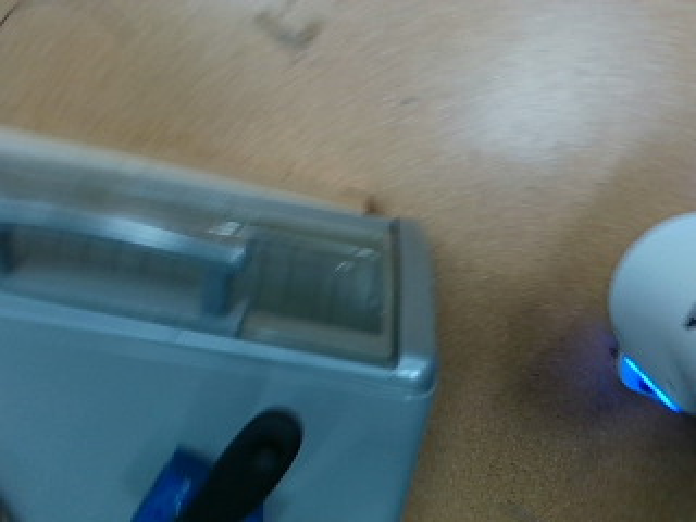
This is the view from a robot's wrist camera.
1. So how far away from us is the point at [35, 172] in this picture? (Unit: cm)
45.3 centimeters.
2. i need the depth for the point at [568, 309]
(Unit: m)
0.561 meters.
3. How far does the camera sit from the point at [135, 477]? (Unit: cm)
33.0 centimeters.
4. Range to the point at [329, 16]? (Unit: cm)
49.8 centimeters.
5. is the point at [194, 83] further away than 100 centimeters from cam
No.
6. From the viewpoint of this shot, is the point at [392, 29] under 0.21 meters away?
No.
